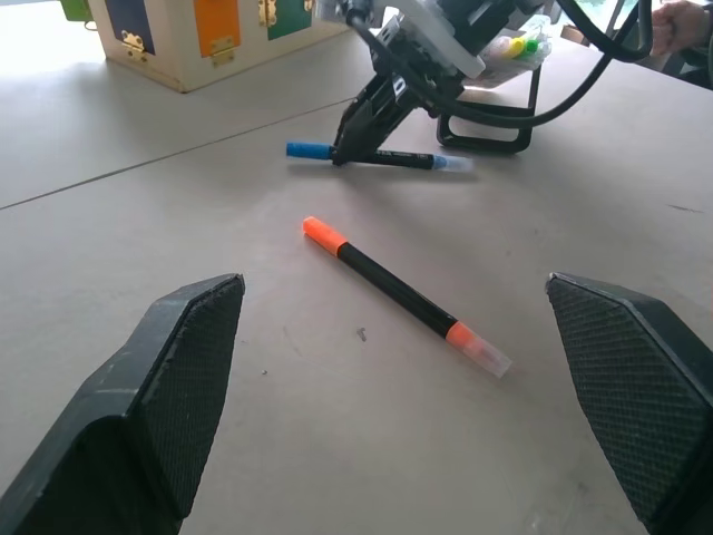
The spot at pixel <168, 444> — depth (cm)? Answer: 6.4 centimeters.
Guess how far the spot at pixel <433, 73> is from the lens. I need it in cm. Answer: 24.7 centimeters.
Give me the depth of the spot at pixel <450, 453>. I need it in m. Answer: 0.174 meters.
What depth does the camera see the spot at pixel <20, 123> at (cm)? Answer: 30.3 centimeters.
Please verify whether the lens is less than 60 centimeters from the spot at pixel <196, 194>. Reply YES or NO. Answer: YES.
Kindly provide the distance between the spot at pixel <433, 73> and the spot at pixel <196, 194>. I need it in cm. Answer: 15.8 centimeters.
